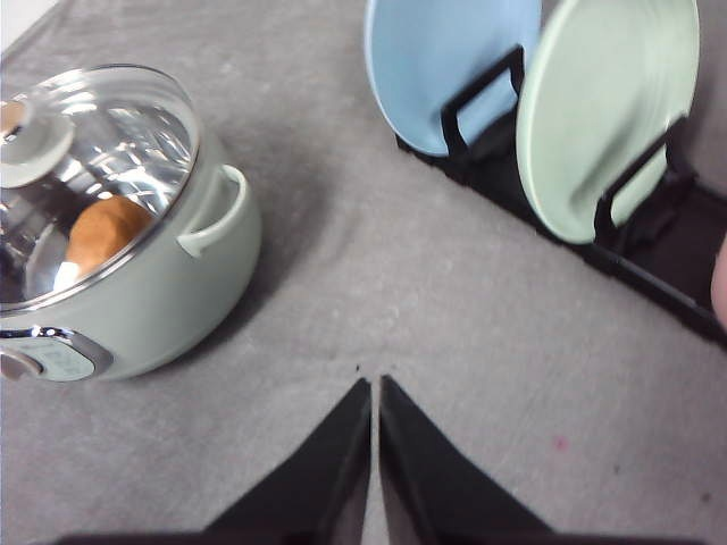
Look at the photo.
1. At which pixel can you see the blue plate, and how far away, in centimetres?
449,63, 48 cm
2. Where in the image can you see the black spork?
not found
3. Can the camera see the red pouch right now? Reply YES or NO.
NO
